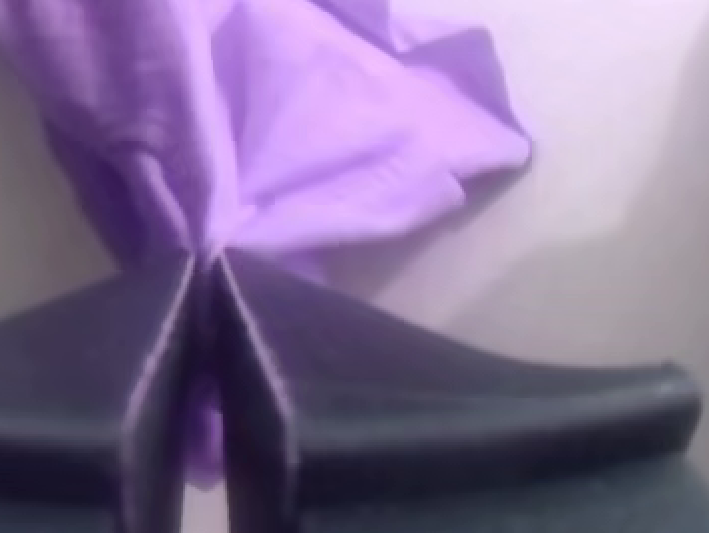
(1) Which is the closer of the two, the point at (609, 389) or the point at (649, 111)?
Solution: the point at (609, 389)
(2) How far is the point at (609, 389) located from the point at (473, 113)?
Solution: 26.2 centimeters
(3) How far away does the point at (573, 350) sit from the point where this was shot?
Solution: 29.7 centimeters
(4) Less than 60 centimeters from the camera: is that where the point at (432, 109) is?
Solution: yes
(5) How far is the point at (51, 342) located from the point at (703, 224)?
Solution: 30.1 centimeters
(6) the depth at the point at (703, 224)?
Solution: 29.2 centimeters
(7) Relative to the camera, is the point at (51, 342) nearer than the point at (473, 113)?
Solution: yes
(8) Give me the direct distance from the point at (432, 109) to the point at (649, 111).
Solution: 10.7 centimeters
